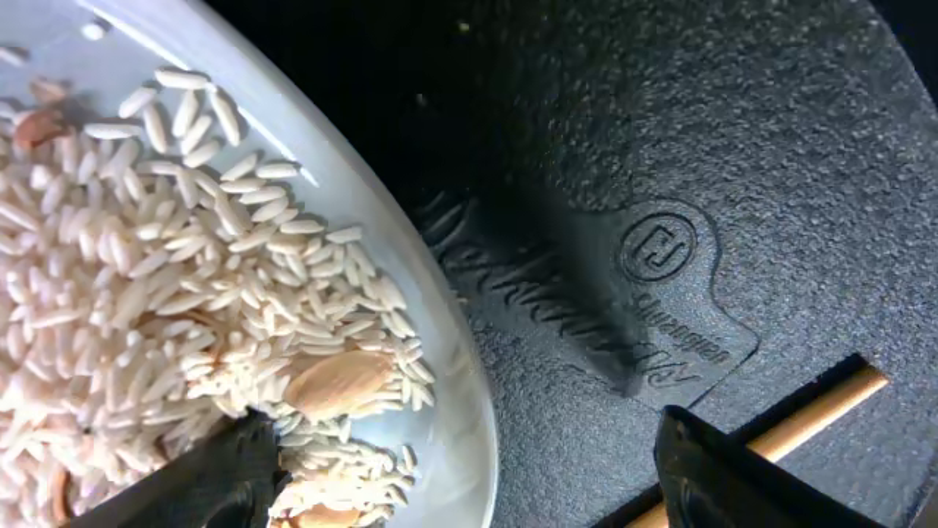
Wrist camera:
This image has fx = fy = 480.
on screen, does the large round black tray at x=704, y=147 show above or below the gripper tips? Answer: Above.
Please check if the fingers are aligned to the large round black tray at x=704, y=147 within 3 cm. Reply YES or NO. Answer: NO.
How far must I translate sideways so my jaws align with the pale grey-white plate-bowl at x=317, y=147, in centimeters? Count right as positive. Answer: -2.2
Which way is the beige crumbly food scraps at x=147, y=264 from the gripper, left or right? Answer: left
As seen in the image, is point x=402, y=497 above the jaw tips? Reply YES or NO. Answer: NO.
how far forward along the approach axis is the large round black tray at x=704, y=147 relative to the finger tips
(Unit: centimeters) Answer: 0.8
